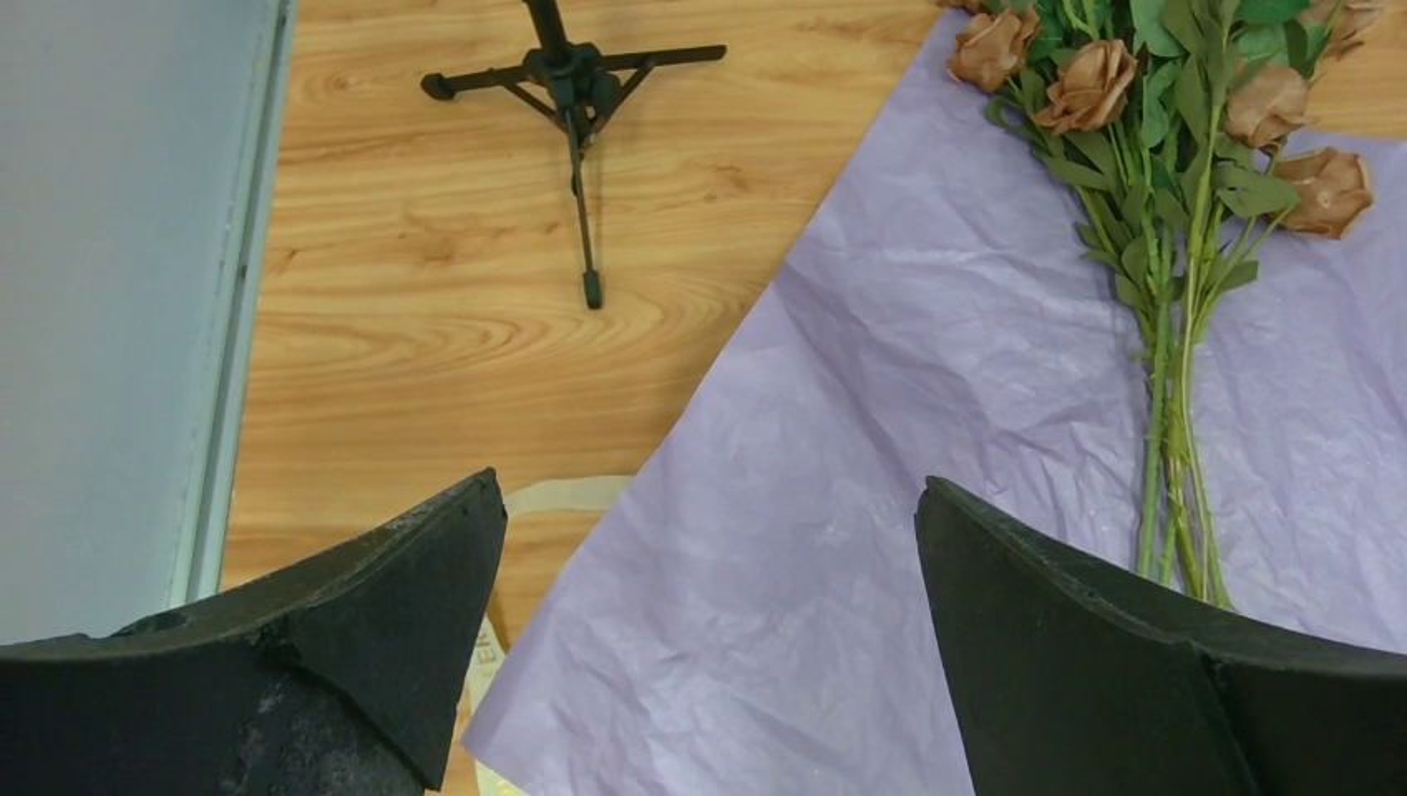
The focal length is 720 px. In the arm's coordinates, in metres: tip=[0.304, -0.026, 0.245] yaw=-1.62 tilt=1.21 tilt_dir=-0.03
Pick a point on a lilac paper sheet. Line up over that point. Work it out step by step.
Lilac paper sheet: pixel (725, 667)
Spot straight below the gripper: (732, 568)
Error right in the image ≈ -0.003 m
Error up in the image ≈ -0.041 m
Image right, in the arm's axes = (cos(yaw), sin(yaw)) = (cos(-1.62), sin(-1.62)) = (-0.049, -0.999)
Image up, in the arm's axes = (-sin(yaw), cos(yaw)) = (0.999, -0.049)
Move = error right × image right + error up × image up = -0.003 × (-0.049, -0.999) + (-0.041) × (0.999, -0.049) = (-0.041, 0.005) m
Target = tip + move = (0.304, -0.026) + (-0.041, 0.005) = (0.263, -0.021) m
Length of the move = √((-0.041)² + 0.005²) = 0.041 m
Already lined up (within 0.02 m)? 0.041 ≥ 0.02, so no
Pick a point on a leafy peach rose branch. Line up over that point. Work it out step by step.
Leafy peach rose branch: pixel (1150, 90)
Spot straight below the gripper: (732, 568)
Error right in the image ≈ 0.215 m
Error up in the image ≈ 0.240 m
Image right, in the arm's axes = (cos(yaw), sin(yaw)) = (cos(-1.62), sin(-1.62)) = (-0.049, -0.999)
Image up, in the arm's axes = (-sin(yaw), cos(yaw)) = (0.999, -0.049)
Move = error right × image right + error up × image up = 0.215 × (-0.049, -0.999) + 0.240 × (0.999, -0.049) = (0.229, -0.227) m
Target = tip + move = (0.304, -0.026) + (0.229, -0.227) = (0.533, -0.253) m
Length of the move = √(0.229² + (-0.227)²) = 0.322 m
Already lined up (within 0.02 m)? 0.322 ≥ 0.02, so no
